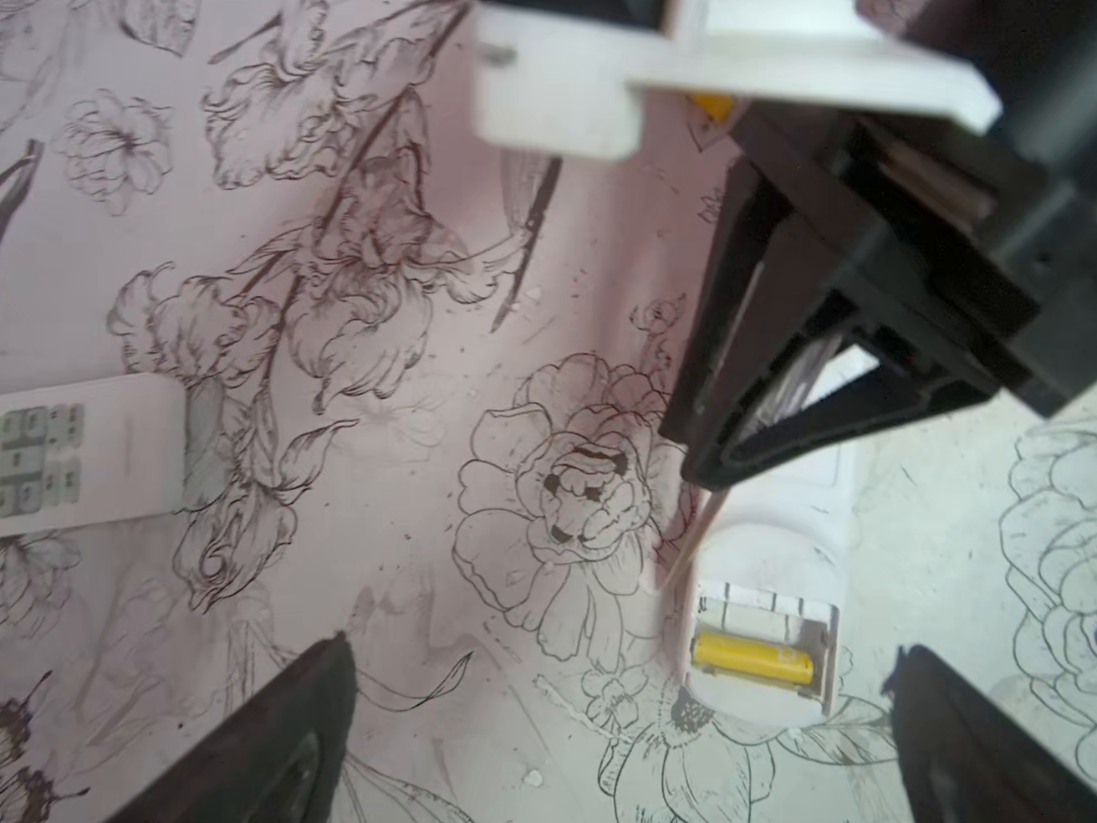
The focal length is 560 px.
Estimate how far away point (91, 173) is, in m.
0.271
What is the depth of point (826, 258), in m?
0.114
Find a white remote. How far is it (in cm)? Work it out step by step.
Position in the image: (57, 457)
Opposite edges: (5, 396), (25, 531)
Size in pixels = √((25 − 5)² + (531 − 396)²) = 136 px
True size ≈ 5.4 cm
Depth = focal length × true size ÷ size in pixels = 560 × 5.4 ÷ 136 = 22.2 cm
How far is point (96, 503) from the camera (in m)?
0.222
